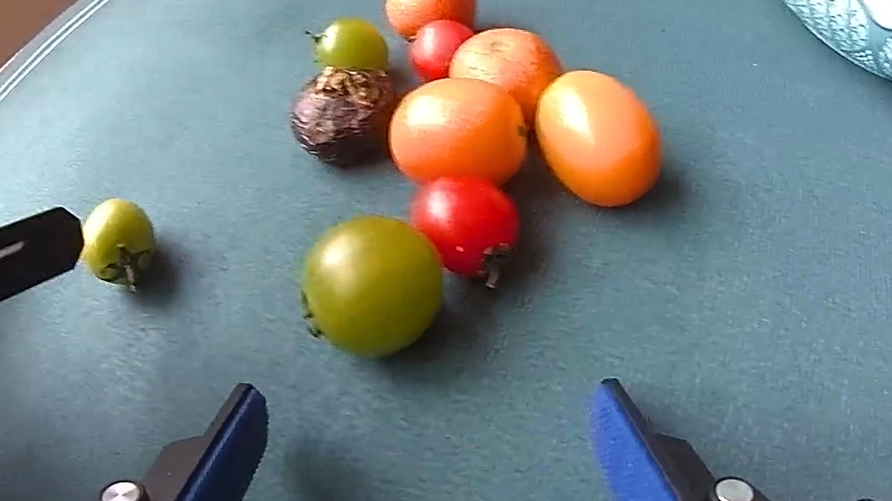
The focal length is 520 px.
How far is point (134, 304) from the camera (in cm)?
15.8
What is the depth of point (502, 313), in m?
0.141
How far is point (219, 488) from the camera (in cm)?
8.3
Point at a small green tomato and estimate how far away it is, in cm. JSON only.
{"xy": [120, 237], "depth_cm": 15.0}
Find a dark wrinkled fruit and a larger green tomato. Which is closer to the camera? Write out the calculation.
Dark wrinkled fruit: at (340, 111), depth ≈ 17.1 cm
Larger green tomato: at (373, 271), depth ≈ 11.9 cm
Compare the depths: 11.9 < 17.1
Closer to the camera: larger green tomato
